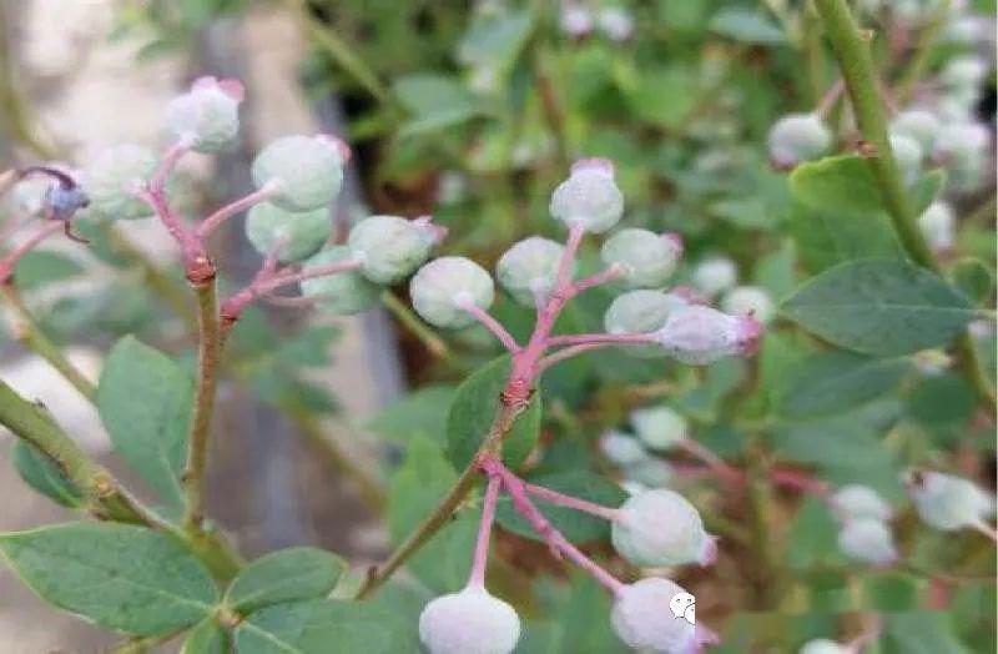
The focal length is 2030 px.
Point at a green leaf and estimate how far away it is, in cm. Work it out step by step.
Pixel: (880, 307)
Opposite edges: (785, 302), (972, 312)
Span in the image = √((972 − 785)² + (312 − 302)²) = 187 px
Real span ≈ 2.6 cm
Depth = focal length × real span / span in the image = 2030 × 2.6 / 187 = 28.2 cm
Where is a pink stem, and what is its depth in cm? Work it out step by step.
Pixel: (547, 526)
Opposite edges: (483, 461), (615, 594)
Span in the image = √((615 − 483)² + (594 − 461)²) = 187 px
Real span ≈ 2.1 cm
Depth = focal length × real span / span in the image = 2030 × 2.1 / 187 = 22.8 cm
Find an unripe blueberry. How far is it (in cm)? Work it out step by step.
Pixel: (661, 531)
Opposite edges: (615, 519), (716, 546)
Span in the image = √((716 − 615)² + (546 − 519)²) = 105 px
Real span ≈ 1.2 cm
Depth = focal length × real span / span in the image = 2030 × 1.2 / 105 = 23.2 cm
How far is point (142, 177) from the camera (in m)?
0.24
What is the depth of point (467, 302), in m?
0.23
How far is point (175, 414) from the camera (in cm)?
28.1
